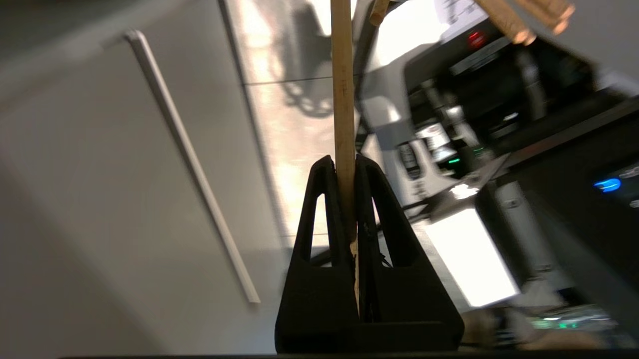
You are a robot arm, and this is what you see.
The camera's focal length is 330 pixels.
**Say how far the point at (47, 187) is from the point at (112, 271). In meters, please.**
It comes to 0.11 meters.

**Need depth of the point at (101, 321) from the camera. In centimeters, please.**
Depth: 31 centimeters.

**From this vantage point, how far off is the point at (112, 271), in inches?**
That's 13 inches.

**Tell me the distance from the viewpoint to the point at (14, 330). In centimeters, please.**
23 centimeters or so.

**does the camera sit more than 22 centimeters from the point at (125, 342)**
Yes.

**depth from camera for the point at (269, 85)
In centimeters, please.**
The depth is 89 centimeters.

